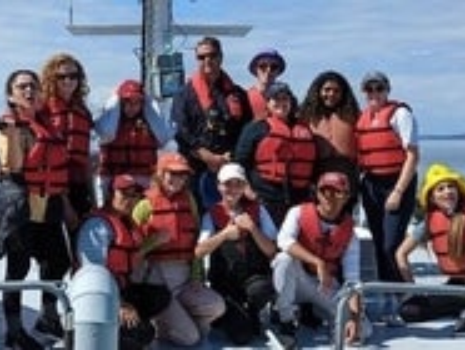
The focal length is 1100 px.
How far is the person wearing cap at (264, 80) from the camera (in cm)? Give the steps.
Edge pixels: (280, 53), (252, 116)
Actual span: about 33.1 cm
Span in the image = sqrt((280 - 252)^2 + (116 - 53)^2) = 69 px
Depth = focal length * actual span / span in the image = 1100 * 33.1 / 69 = 527.7 cm
